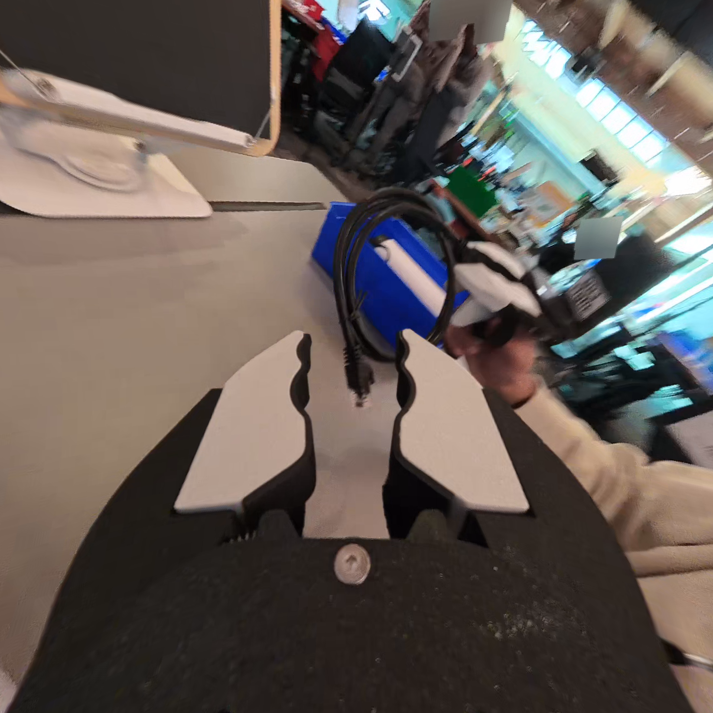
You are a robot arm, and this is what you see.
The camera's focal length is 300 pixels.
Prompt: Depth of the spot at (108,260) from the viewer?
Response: About 31.9 cm

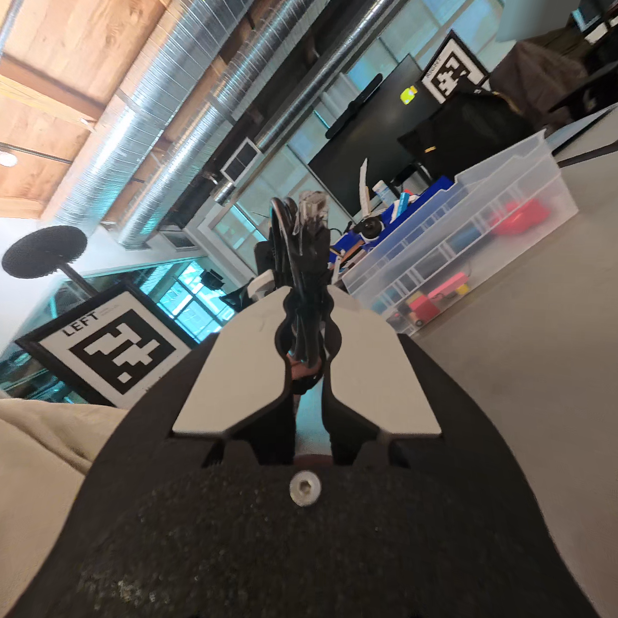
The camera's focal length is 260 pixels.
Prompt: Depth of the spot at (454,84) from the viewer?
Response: About 141.3 cm

